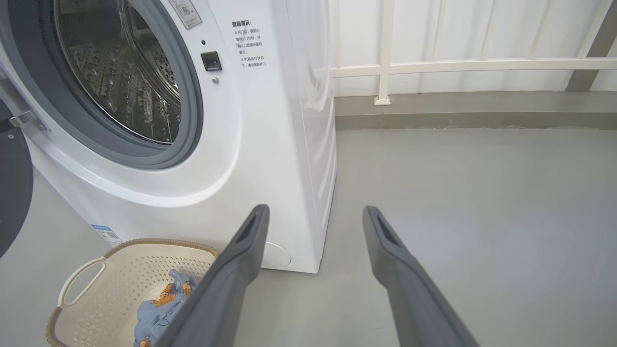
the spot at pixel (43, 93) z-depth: 14.6 inches
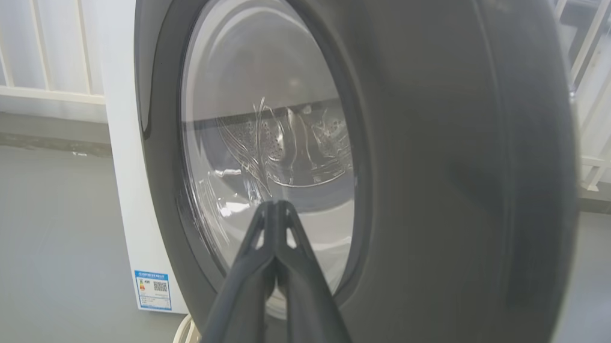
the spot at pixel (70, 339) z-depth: 21.5 inches
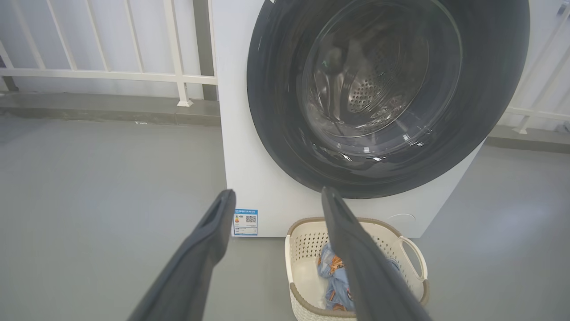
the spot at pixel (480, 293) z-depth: 21.6 inches
